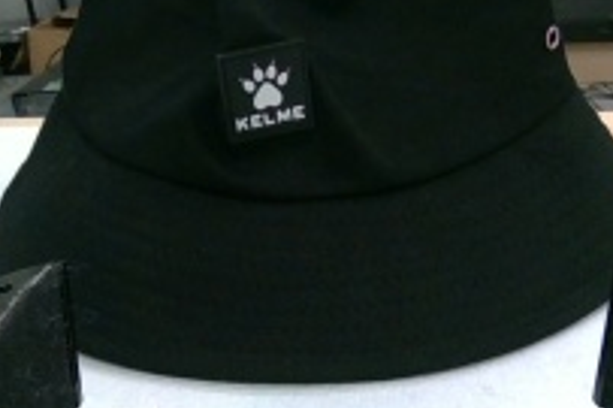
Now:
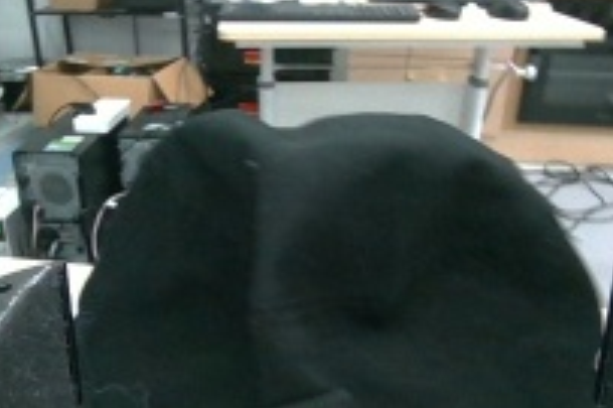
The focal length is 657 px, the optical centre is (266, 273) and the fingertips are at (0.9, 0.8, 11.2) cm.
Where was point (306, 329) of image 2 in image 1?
out of view
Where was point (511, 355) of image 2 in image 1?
[465, 31]
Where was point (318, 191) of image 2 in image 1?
out of view
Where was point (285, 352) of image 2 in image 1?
out of view
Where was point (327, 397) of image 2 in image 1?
[285, 45]
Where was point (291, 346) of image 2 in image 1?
out of view
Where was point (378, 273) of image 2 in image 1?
out of view
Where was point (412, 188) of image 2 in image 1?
out of view
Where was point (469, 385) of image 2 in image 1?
[425, 60]
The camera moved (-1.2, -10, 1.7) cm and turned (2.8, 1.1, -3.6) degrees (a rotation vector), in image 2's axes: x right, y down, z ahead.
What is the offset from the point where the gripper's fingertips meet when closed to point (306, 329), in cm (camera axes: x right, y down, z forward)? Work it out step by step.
Same point in image 1: out of view, so can't triangulate
Depth ≈ 20.5 cm
Right of the camera = (x − centre x) × depth / focal length = (306 − 266) × 20.5 / 657 = 1.2 cm
Down from the camera = (y − centre y) × depth / focal length = (329 − 273) × 20.5 / 657 = 1.7 cm
From the fingertips = (right, down, depth) − fingertips = (1.2, 1.7, 20.5) − (0.9, 0.8, 11.2) = (0.3, 0.9, 9.3) cm
Would the fingertips close on that exact spot? no
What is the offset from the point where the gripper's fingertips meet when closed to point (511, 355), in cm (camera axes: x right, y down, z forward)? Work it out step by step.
Same point in image 1: (465, 31)
Lens distortion: small
Without the rotation = (465, 31) rotated by (-2.8, -1.1, 3.6) degrees = (462, 80)
Parallax in y = 80 − 355 = -275 px
Pixels from centre = 80 − 273 = -193 px
Depth = (focal length × move down − pixels from centre × move ahead) / parallax = (657 × (-10) − (-193) × 1.7) / (-275) = (-6570 − (-328.1)) / (-275) = -6241.9 / (-275) = 22.7 cm
Right of the camera = (x − centre x) × depth / focal length = (511 − 266) × 22.7 / 657 = 8.5 cm
Down from the camera = (y − centre y) × depth / focal length = (355 − 273) × 22.7 / 657 = 2.8 cm
From the fingertips = (right, down, depth) − fingertips = (8.5, 2.8, 22.7) − (0.9, 0.8, 11.2) = (7.6, 2.0, 11.5) cm
Would the fingertips close on that exact spot? no
